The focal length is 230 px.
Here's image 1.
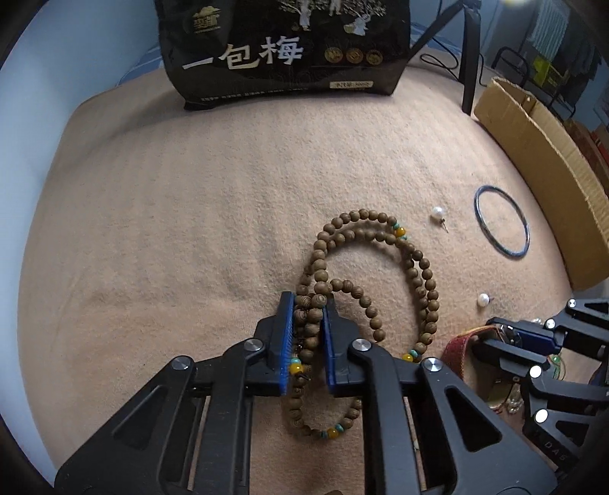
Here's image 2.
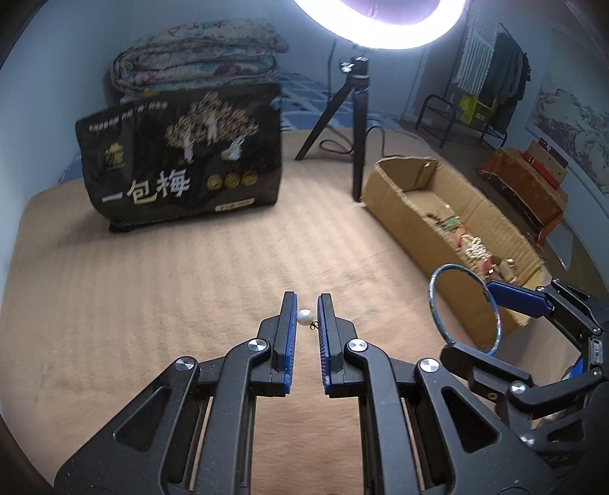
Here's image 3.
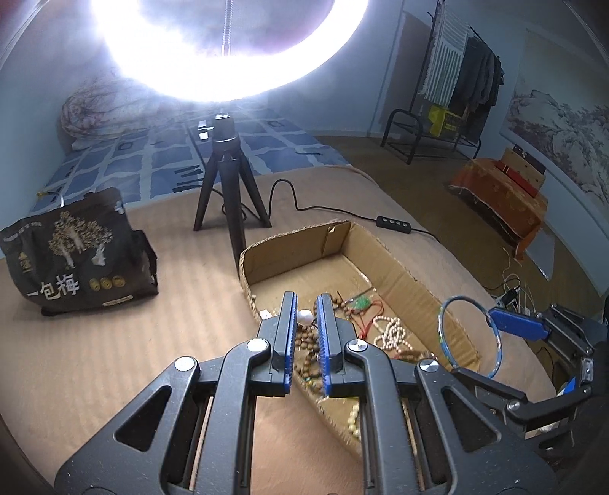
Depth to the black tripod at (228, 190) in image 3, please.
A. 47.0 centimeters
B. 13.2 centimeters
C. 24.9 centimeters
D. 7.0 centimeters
C
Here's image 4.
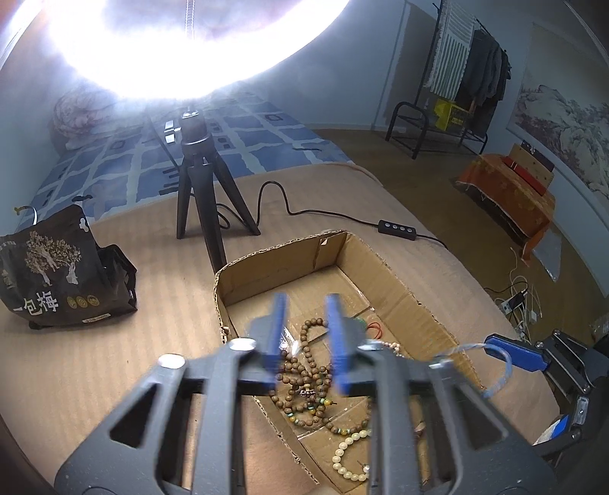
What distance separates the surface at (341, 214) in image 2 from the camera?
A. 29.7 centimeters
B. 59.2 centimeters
A
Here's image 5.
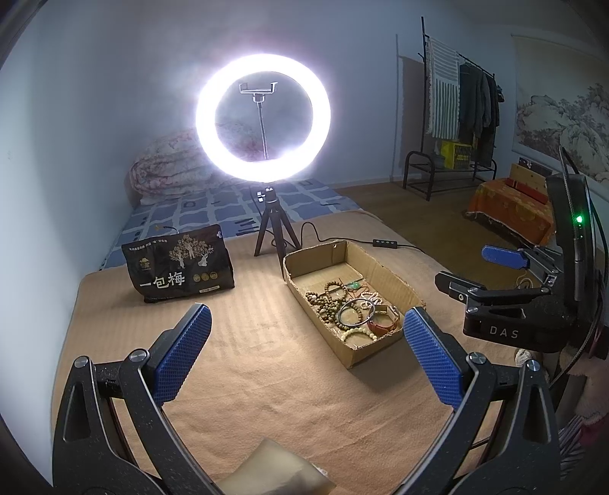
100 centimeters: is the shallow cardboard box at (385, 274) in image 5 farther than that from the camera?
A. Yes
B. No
B
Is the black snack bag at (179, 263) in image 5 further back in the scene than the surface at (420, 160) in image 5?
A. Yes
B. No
B
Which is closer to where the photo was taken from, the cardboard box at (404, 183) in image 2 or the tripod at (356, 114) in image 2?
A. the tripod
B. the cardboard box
A
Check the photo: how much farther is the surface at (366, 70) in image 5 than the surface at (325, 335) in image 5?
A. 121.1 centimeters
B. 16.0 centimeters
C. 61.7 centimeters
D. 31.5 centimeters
A
